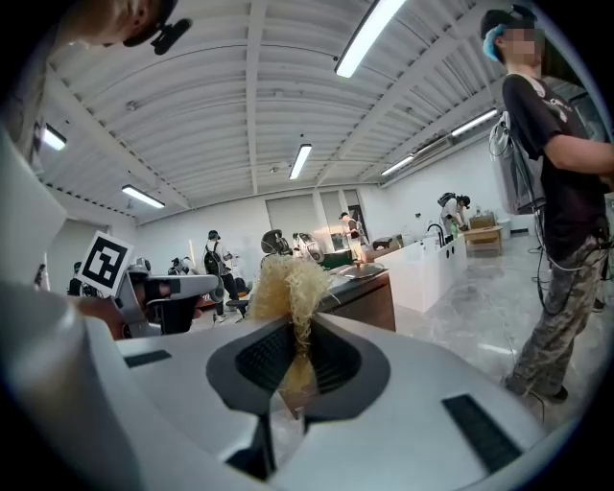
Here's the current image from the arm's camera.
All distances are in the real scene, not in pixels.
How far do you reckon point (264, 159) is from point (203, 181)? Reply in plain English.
It's about 1.49 metres.
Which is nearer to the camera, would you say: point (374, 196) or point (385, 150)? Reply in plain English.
It's point (385, 150).
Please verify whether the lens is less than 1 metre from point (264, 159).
No.
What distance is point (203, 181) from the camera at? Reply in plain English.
Around 2.75 metres.
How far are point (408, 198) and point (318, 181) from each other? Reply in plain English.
Best guess: 3.21 metres.
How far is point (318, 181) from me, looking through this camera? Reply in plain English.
Looks like 4.20 metres.
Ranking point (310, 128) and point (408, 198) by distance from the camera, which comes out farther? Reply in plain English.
Point (408, 198) is further away.
